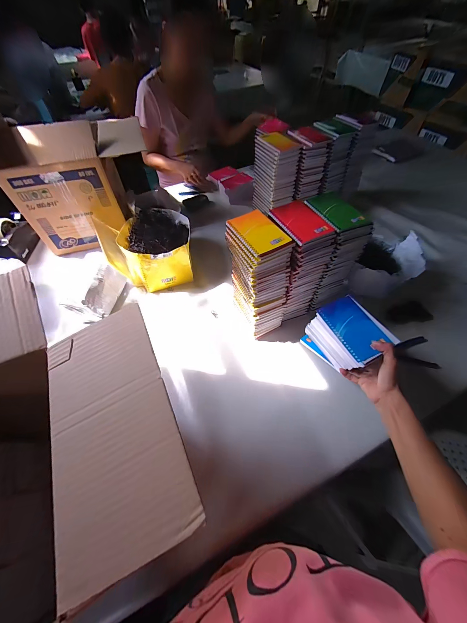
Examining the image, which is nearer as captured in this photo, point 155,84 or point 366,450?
point 366,450

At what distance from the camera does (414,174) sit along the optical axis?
1.10 m

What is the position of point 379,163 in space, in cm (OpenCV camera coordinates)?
(72.2, -73.4, 119.7)

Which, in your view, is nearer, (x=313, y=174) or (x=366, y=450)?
(x=366, y=450)

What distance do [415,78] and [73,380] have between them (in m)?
2.44

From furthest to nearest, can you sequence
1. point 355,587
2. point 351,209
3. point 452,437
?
1. point 452,437
2. point 351,209
3. point 355,587

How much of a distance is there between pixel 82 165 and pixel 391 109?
2.13 m

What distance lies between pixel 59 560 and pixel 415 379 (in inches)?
28.92

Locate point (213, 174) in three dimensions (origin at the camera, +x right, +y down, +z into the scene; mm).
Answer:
(-94, -631, 1117)

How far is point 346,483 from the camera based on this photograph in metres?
1.08

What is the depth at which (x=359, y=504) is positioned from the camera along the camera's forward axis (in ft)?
3.35

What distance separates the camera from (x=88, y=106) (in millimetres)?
1612

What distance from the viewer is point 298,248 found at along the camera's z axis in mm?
483

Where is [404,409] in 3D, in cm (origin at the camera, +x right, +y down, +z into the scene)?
(27.5, 15.8, 39.0)

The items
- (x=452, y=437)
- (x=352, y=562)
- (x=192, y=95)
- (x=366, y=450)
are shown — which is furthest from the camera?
(x=192, y=95)

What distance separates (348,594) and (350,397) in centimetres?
38.1

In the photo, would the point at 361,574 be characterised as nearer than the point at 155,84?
Yes

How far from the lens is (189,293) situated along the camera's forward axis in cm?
75.1

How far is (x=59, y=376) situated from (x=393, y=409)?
1.646 ft

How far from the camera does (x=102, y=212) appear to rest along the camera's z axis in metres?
0.80

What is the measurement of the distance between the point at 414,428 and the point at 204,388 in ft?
1.30

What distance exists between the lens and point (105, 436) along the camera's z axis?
0.864 ft

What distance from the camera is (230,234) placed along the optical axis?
0.52 m
